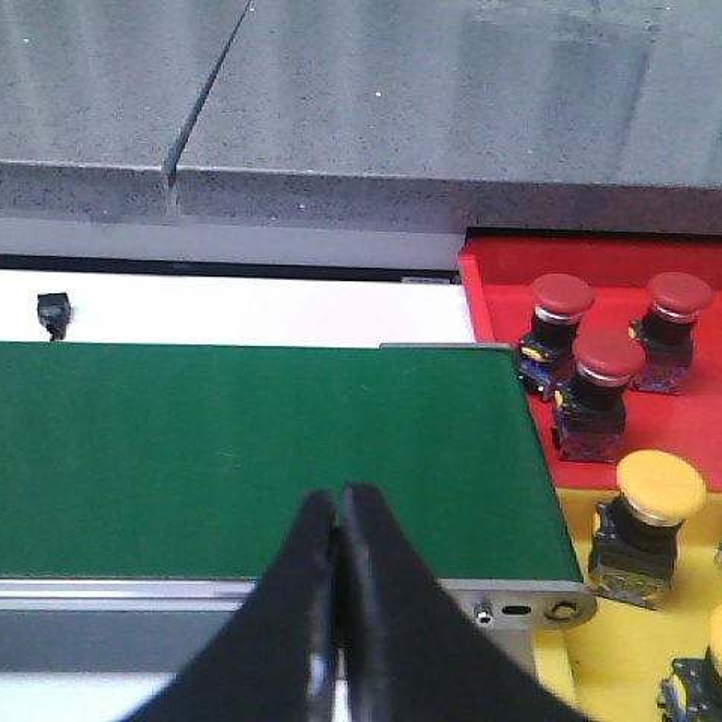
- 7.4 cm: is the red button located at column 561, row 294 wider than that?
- Nope.
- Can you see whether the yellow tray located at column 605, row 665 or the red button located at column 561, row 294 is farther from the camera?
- The red button, I'd say.
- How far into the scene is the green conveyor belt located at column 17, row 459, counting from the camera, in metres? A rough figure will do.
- Depth: 0.34 m.
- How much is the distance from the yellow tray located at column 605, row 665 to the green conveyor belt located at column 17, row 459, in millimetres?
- 288 mm or so.
